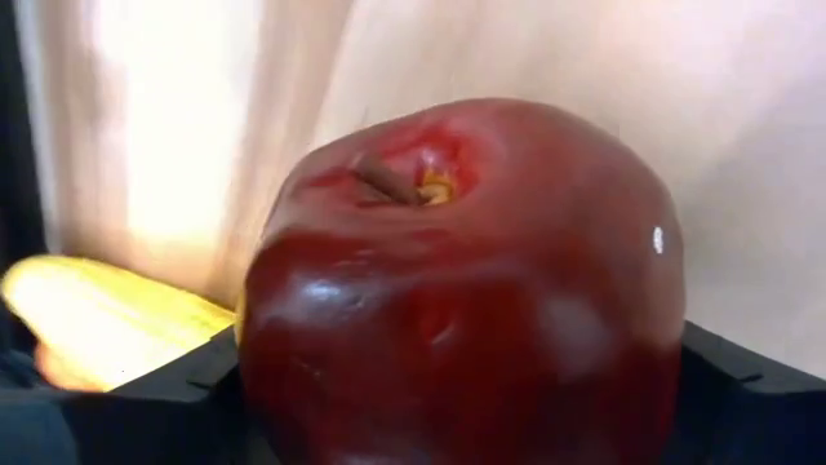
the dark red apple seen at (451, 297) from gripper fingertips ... 56 millimeters
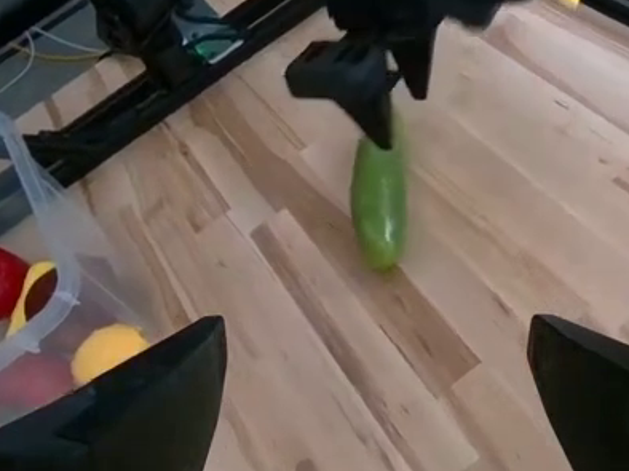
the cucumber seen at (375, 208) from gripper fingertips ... 314 millimeters
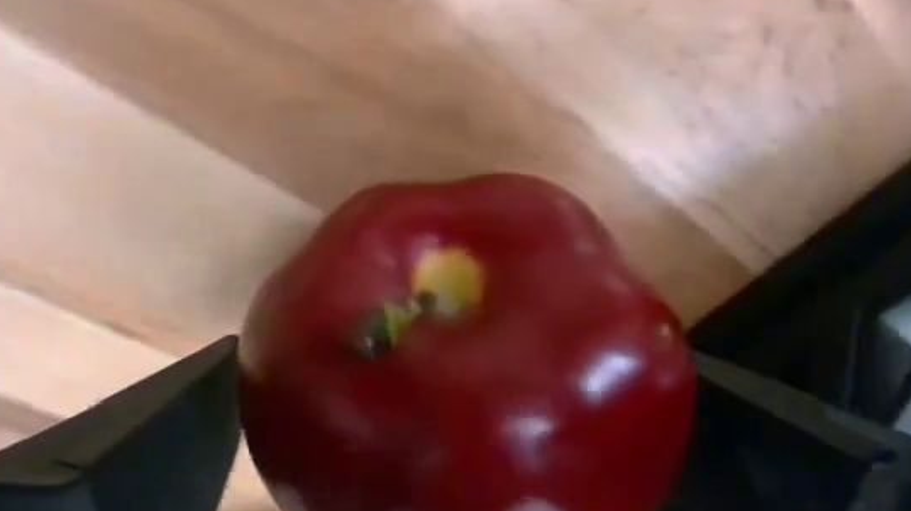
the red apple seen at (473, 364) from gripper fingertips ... 38 millimeters
